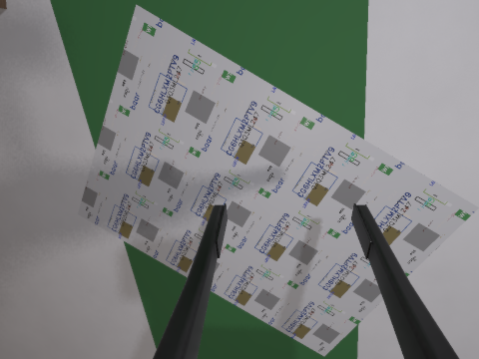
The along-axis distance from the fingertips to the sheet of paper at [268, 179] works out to 3 inches.
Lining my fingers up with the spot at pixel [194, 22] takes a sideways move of 3 inches left.
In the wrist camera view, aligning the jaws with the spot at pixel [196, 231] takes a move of 3 inches left and 3 inches down.
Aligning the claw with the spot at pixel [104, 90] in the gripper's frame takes 6 inches left and 2 inches up.
